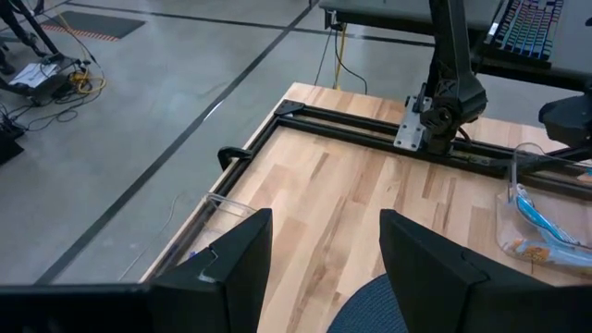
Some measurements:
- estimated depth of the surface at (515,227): 50.8 centimeters.
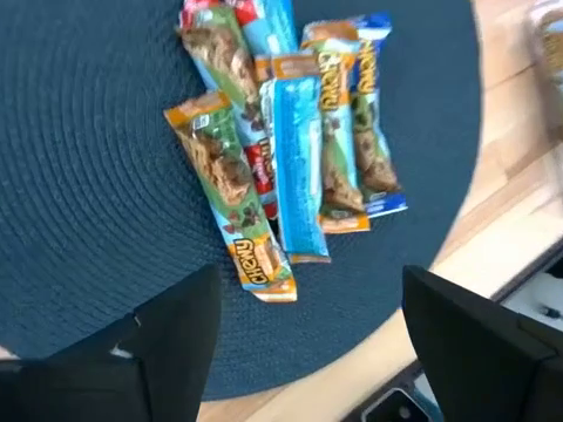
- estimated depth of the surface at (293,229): 23.3 centimeters.
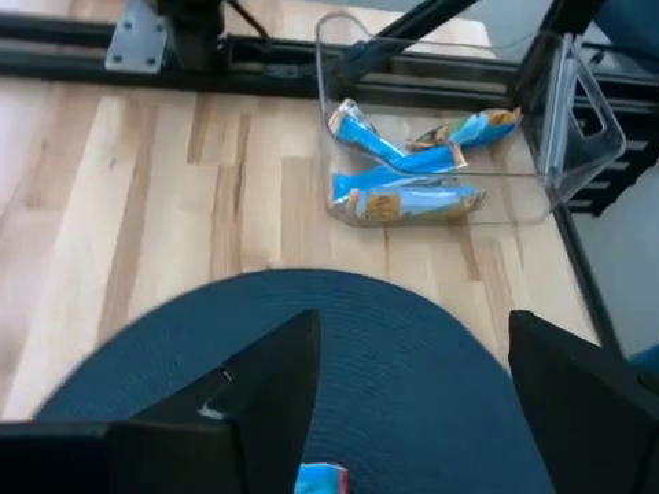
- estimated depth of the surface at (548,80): 44.7 centimeters.
